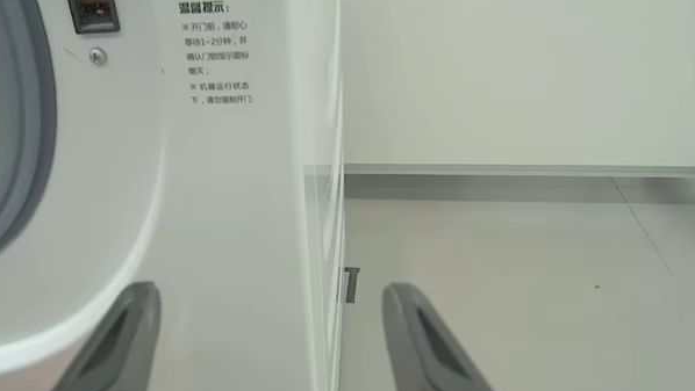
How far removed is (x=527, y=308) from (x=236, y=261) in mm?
559

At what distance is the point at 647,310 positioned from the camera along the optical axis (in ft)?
2.531

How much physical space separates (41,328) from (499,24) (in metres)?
0.694

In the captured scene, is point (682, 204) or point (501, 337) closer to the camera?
point (501, 337)

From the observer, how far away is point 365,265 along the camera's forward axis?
0.833m

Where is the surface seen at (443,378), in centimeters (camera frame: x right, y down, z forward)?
(1.3, 2.6, 8.2)

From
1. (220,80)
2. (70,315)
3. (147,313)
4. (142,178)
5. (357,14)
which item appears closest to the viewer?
(147,313)

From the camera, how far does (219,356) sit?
1.096 feet

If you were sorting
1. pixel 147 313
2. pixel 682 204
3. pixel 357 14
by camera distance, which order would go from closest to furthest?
pixel 147 313 → pixel 357 14 → pixel 682 204

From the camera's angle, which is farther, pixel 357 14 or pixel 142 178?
pixel 357 14

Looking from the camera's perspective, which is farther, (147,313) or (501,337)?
(501,337)

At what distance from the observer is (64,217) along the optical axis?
305mm

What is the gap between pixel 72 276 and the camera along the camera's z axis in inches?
12.79

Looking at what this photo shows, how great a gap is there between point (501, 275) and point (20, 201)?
66.2 cm

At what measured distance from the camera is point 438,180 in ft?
3.439

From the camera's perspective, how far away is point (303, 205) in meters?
0.284

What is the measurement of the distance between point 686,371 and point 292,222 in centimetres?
59.4

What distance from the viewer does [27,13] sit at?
24.6 centimetres

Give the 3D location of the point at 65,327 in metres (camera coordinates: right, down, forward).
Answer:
(-0.180, 0.084, 0.338)

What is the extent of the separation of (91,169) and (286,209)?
0.108 meters

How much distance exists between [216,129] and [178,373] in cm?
17.1

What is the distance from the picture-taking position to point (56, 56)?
10.14 inches

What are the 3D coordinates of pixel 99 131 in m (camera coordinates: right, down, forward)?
(-0.125, -0.033, 0.277)
